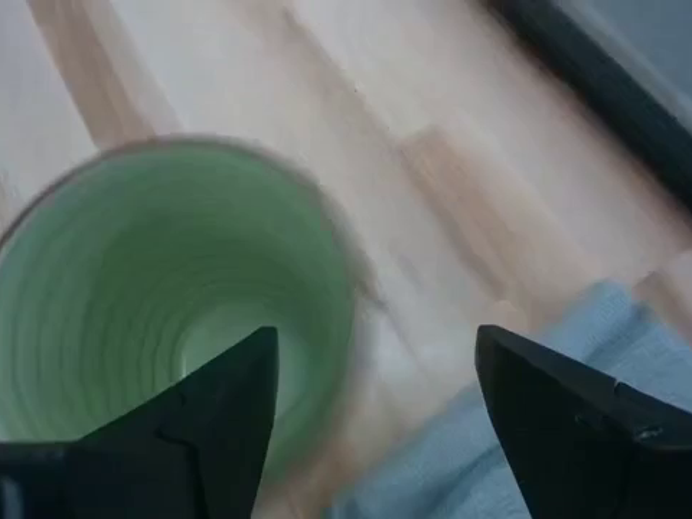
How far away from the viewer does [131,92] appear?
253 mm

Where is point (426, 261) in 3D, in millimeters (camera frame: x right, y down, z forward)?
(37, 1, 217)

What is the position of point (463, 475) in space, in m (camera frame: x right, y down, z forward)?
(0.042, 0.078, 0.168)

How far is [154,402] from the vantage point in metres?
0.068

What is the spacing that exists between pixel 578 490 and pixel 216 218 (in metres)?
0.102

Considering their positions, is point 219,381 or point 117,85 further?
point 117,85

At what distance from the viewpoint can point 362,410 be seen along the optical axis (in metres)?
0.193

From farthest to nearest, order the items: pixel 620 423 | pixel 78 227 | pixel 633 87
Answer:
pixel 633 87 → pixel 78 227 → pixel 620 423

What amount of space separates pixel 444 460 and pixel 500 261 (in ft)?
0.304

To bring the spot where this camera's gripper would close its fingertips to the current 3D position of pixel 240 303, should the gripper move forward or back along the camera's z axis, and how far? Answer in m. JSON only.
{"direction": "forward", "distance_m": 0.069}

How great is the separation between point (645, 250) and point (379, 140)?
13.5 centimetres

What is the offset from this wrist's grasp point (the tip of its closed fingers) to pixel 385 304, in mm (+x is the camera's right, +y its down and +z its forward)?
(10, 1, 100)

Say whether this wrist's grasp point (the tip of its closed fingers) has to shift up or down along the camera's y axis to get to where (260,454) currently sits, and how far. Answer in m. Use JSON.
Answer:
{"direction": "down", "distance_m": 0.018}

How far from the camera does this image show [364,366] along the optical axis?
200 mm

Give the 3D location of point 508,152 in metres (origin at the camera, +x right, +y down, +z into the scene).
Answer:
(0.082, -0.054, 0.238)

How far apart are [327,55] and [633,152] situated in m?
0.167

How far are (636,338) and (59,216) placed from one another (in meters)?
0.202

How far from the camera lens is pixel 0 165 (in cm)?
23.7

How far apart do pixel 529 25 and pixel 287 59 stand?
0.134 metres

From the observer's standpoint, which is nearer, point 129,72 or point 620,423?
point 620,423

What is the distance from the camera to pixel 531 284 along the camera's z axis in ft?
0.697

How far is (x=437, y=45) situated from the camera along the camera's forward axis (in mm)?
263

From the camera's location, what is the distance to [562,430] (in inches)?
2.88

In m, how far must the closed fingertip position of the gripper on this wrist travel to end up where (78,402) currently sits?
0.078

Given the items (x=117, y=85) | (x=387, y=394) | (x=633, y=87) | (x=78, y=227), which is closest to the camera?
(x=78, y=227)

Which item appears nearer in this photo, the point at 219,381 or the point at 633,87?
the point at 219,381

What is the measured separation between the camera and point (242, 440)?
0.253 ft
